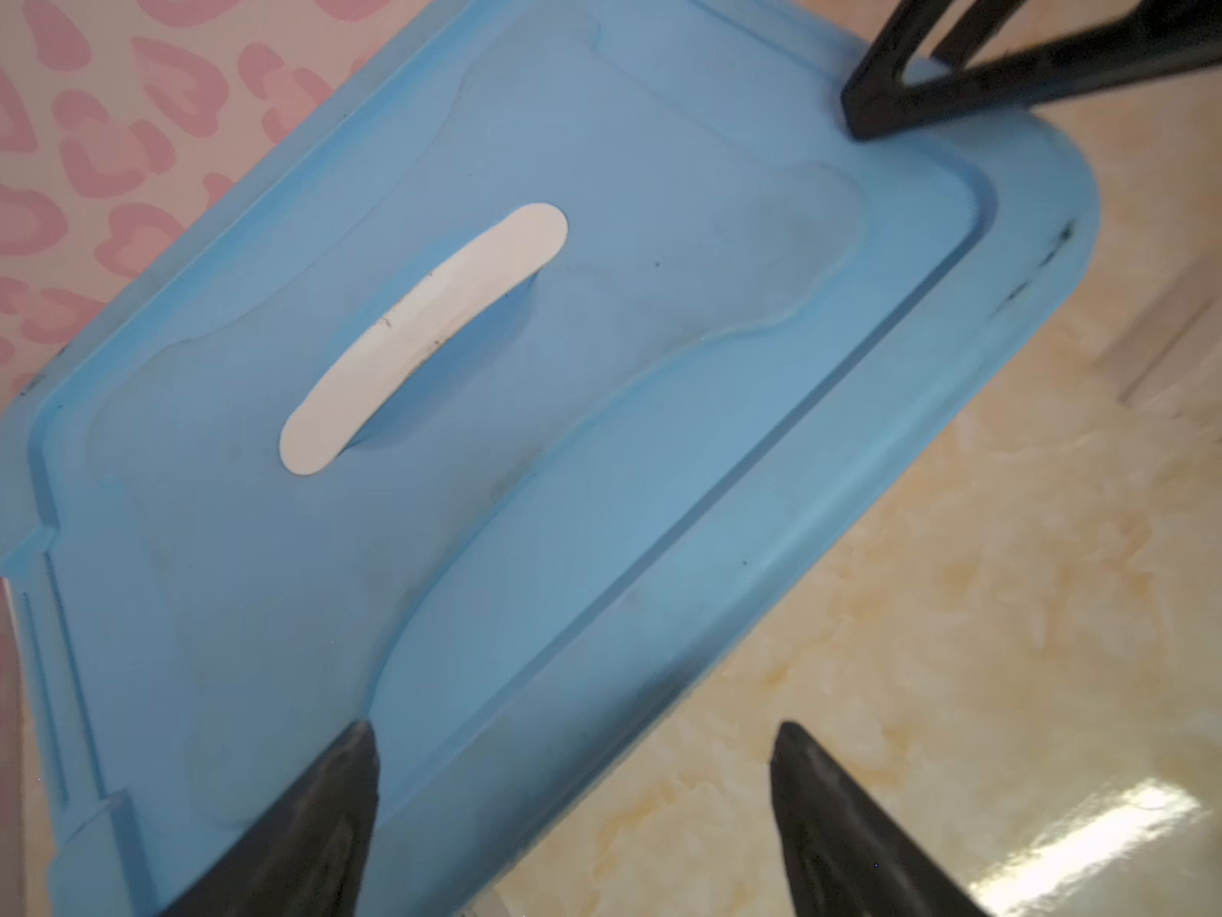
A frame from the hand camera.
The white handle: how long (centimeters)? 11.7
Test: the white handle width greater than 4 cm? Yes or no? no
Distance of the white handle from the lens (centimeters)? 16.2
